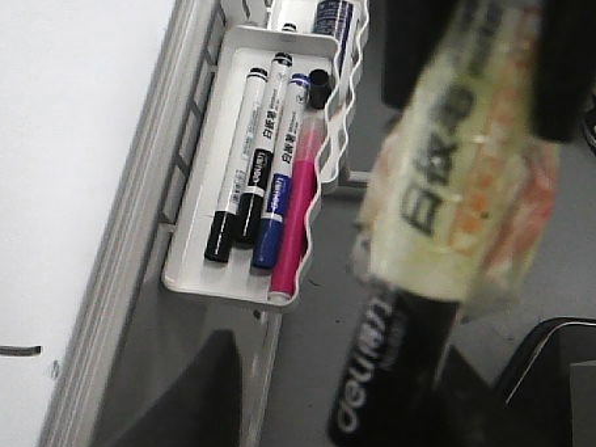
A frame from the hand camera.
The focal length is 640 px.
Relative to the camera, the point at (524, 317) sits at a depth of 106.2 centimetres.
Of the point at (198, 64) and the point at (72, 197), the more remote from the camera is the point at (198, 64).
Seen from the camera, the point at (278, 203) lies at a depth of 42.2 centimetres.
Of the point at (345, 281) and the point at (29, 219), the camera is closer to the point at (29, 219).
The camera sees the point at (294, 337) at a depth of 110.3 centimetres.
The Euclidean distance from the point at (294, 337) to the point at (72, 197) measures 87.9 centimetres.
